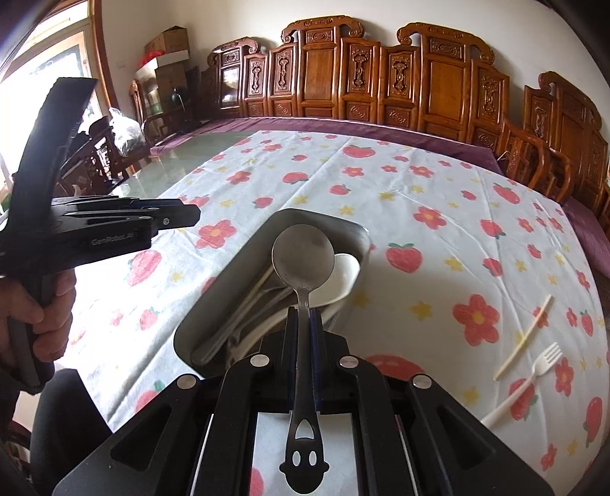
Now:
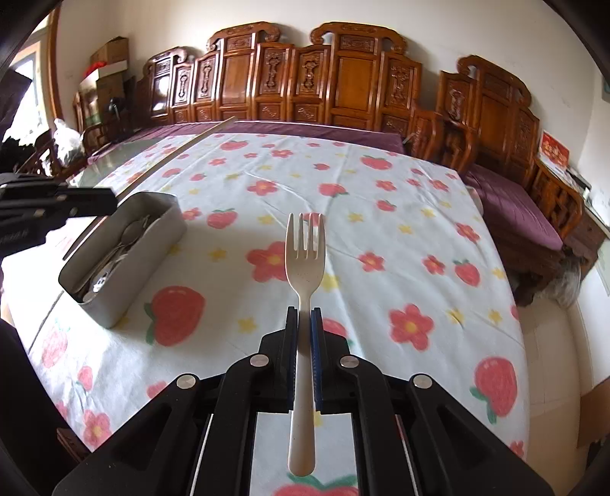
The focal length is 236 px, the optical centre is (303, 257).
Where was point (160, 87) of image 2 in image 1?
[228, 78]
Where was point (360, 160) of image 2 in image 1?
[494, 189]
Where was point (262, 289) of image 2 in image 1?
[477, 353]
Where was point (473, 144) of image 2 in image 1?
[571, 176]
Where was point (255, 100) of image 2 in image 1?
[342, 99]
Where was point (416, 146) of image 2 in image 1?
[513, 167]
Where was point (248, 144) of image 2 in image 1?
[376, 153]
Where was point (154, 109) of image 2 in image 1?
[224, 100]
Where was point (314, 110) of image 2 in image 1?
[406, 115]
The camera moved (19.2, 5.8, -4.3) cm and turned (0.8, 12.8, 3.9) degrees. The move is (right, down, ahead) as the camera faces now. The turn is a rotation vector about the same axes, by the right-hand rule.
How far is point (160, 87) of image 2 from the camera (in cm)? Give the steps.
In image 1: (228, 78)
Lens distortion: too large to triangulate
Estimated depth ≈ 119.2 cm
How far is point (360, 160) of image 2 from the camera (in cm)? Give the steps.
In image 1: (494, 189)
Lens distortion: too large to triangulate
Estimated depth ≈ 52.0 cm
